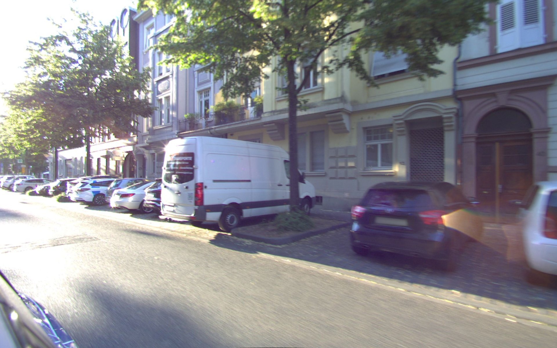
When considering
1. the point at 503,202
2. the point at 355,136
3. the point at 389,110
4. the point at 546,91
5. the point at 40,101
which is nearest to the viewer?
the point at 546,91

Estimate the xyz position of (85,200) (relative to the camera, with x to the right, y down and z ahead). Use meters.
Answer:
(-10.14, 1.45, 15.53)

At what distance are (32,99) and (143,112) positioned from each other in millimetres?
5961

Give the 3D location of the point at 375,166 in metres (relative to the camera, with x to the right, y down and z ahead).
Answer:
(4.31, -0.27, 12.32)

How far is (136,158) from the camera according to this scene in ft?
85.8

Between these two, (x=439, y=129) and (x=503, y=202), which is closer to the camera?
(x=503, y=202)

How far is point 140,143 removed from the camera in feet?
85.6

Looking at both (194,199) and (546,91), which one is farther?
(546,91)

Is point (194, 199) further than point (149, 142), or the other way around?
point (149, 142)

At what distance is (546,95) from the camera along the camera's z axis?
8420mm

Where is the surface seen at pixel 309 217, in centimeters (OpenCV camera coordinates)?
(99, 123, 825)

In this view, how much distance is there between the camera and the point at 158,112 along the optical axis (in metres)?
22.8

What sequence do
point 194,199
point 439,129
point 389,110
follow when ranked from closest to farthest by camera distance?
point 194,199 → point 439,129 → point 389,110

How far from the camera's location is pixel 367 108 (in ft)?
39.1

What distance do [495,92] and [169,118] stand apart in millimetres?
19438

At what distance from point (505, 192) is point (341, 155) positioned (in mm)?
5833

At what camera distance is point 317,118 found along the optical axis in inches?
530

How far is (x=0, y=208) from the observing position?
14922 mm

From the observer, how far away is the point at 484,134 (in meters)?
9.55

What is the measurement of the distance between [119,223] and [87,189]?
7.18 m

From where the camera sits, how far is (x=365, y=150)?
1234 cm

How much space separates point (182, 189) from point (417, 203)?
554 cm

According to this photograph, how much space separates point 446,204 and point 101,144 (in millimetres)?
35980
